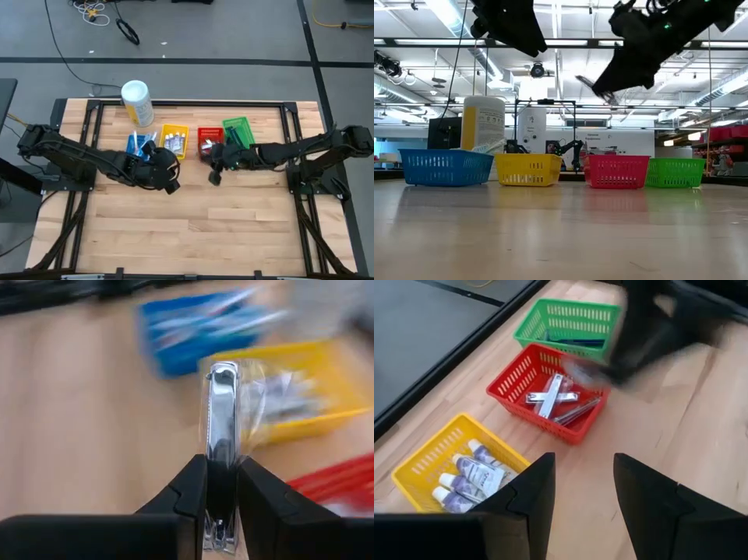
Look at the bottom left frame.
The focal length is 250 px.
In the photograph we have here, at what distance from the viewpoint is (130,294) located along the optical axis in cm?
48.0

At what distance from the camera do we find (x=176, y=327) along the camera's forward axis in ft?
1.086

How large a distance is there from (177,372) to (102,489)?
0.174 metres

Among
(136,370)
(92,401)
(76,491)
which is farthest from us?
(136,370)

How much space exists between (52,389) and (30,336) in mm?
136

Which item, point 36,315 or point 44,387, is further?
point 36,315

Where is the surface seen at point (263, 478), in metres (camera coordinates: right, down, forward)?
(0.025, 0.019, 0.079)

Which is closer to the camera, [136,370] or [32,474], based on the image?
[32,474]

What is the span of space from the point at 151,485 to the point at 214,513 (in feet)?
0.601

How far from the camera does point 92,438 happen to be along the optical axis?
0.987 ft

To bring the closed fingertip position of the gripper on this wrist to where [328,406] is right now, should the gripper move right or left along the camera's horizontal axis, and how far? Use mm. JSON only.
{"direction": "right", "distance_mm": 150}

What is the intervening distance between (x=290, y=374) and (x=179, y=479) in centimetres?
27.6

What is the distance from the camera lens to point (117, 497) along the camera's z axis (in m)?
0.258

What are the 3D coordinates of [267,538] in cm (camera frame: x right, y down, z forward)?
(2.1, 3.1, 6.5)

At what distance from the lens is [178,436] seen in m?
0.294

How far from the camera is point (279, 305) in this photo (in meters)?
0.432

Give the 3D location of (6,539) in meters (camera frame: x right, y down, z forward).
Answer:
(-0.025, 0.017, 0.036)

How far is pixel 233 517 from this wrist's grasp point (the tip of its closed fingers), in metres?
0.024

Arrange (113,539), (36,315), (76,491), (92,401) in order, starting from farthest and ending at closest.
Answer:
(36,315)
(92,401)
(76,491)
(113,539)

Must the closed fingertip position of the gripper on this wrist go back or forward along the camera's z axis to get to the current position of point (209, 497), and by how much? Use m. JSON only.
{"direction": "back", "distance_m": 0.019}

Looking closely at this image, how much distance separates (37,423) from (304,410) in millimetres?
318

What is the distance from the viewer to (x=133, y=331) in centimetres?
41.1

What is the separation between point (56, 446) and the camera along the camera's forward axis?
297mm

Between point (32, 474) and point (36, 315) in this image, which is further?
point (36, 315)

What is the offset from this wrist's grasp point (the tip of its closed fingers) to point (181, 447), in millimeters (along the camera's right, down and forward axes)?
(-23, 12, 177)

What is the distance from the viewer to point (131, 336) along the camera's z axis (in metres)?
0.405

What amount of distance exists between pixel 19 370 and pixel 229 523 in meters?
0.399
